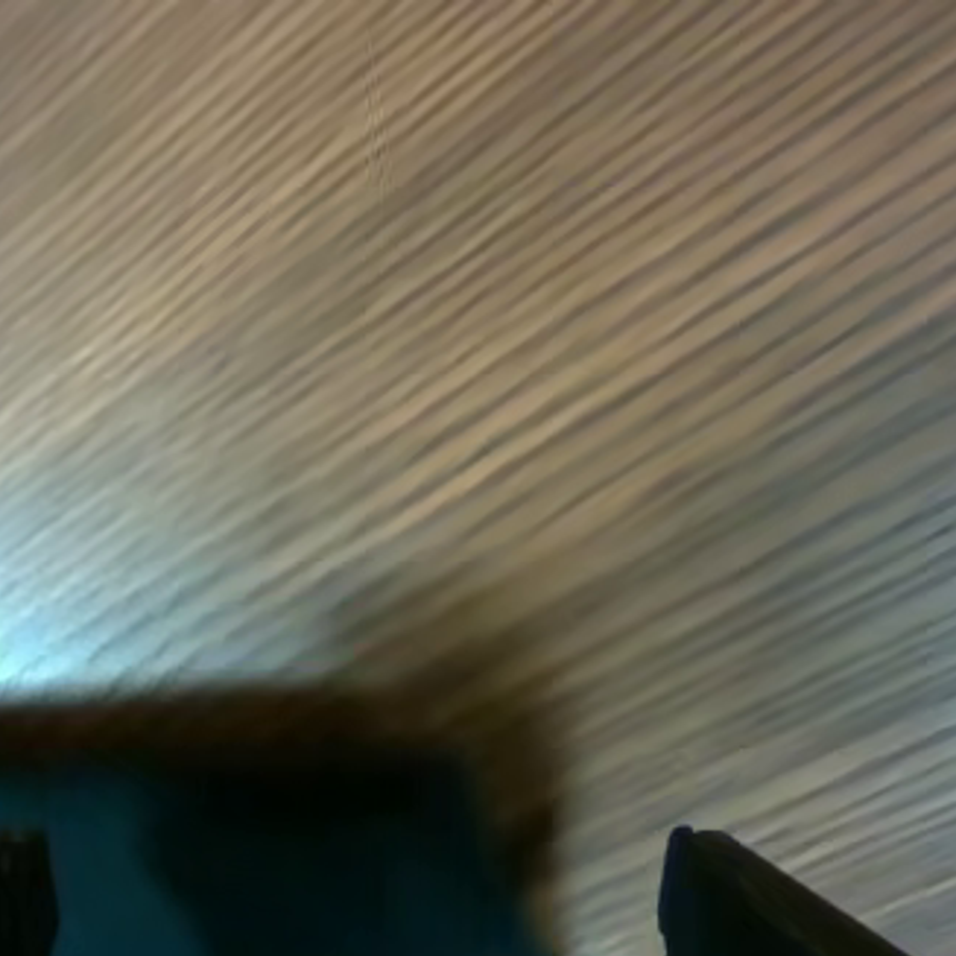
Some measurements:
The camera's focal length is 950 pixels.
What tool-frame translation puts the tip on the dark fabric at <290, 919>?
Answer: 9 mm to the left, then 30 mm down, then 22 mm forward
